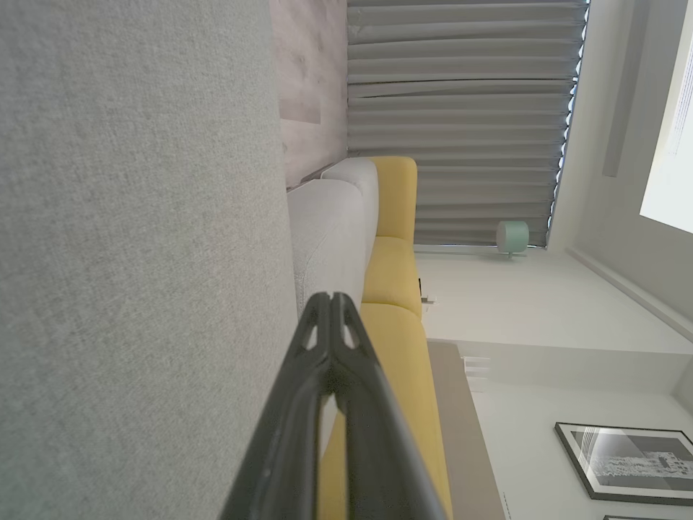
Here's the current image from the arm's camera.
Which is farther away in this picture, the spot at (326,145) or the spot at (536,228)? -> The spot at (536,228)
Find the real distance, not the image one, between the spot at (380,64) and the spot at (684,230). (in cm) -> 208cm
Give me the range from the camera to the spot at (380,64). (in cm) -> 257cm
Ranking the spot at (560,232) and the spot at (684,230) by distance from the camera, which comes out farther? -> The spot at (560,232)
